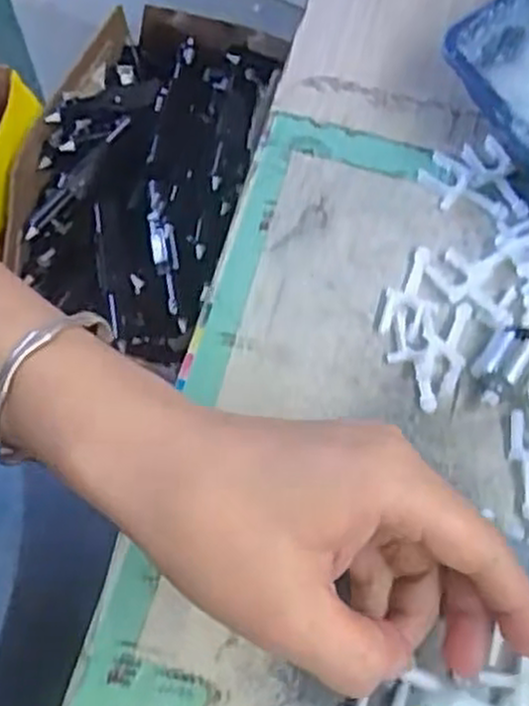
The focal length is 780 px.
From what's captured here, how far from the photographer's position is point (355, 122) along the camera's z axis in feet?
1.152

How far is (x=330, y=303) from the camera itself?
319mm

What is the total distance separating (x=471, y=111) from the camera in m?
0.353

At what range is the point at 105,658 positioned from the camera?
0.893 ft

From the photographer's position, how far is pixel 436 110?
1.151ft

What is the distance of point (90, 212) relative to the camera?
2.199ft

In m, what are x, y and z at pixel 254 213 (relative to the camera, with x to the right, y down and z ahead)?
(-0.003, -0.058, 0.333)

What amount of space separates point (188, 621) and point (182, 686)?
22mm

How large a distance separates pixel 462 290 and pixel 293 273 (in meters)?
0.070

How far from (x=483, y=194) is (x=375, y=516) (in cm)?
18.5

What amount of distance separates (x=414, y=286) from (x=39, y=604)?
27.3 cm

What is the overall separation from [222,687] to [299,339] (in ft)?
0.435

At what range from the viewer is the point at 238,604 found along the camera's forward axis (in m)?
0.198

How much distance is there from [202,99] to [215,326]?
44.6 cm

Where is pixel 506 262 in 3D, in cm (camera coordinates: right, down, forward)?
(10.2, -3.8, 31.8)

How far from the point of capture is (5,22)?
4.512ft

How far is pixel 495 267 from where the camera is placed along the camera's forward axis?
31.7cm

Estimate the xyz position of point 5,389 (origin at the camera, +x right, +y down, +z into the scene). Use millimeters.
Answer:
(-71, 11, 226)
